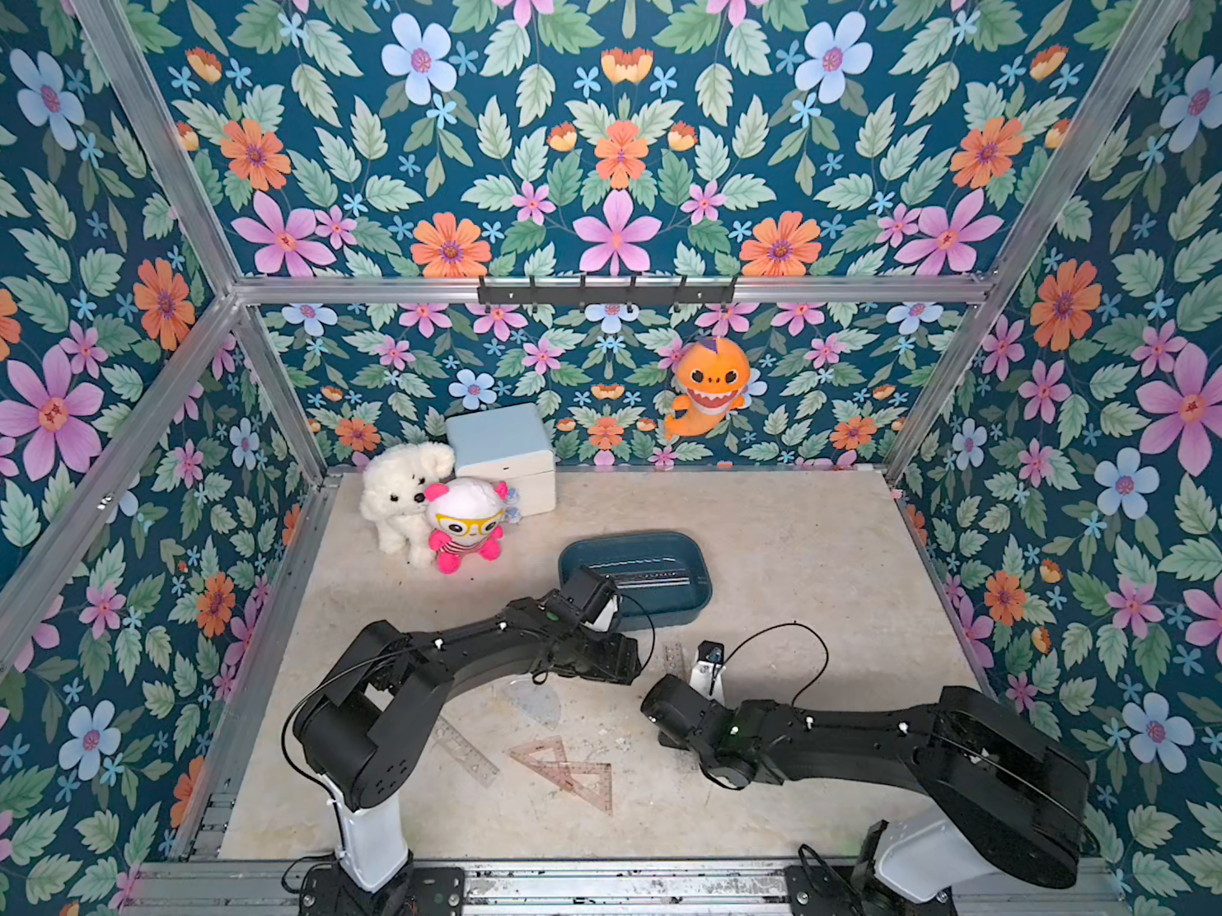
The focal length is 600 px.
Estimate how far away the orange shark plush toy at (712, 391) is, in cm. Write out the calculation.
Edge pixels: (680, 385), (743, 397)
Real size ≈ 10.8 cm
Size in pixels = √((743 - 680)² + (397 - 385)²) = 64 px
Distance = focal length · real size / size in pixels = 600 · 10.8 / 64 = 101.2 cm
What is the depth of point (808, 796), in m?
0.837
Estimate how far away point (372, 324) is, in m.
1.015
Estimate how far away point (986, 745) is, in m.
0.506
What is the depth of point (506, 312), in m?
1.009
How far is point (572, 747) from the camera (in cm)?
88.1
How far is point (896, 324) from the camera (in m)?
1.022
